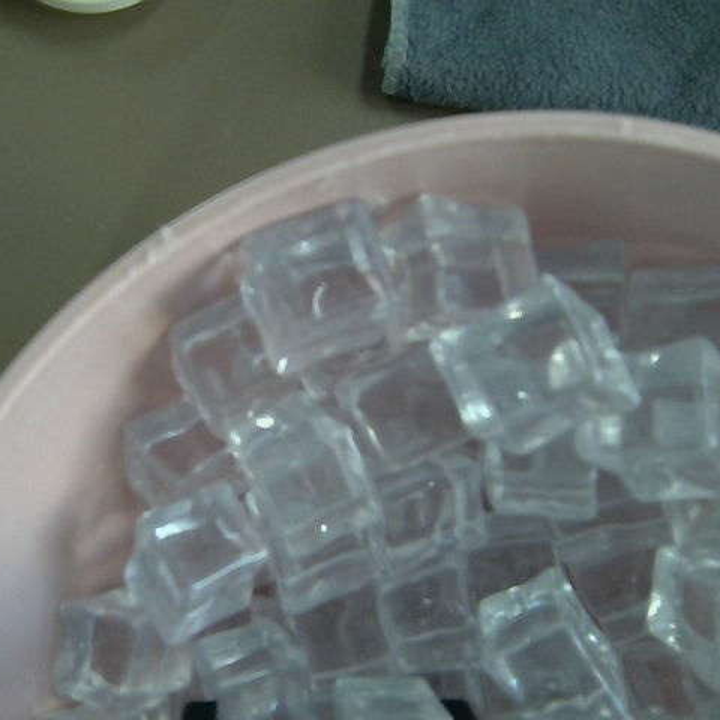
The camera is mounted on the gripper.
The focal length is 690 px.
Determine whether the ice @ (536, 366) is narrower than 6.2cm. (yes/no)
Yes.
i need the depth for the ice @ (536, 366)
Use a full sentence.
In this image, the depth of the ice @ (536, 366) is roughly 146mm.
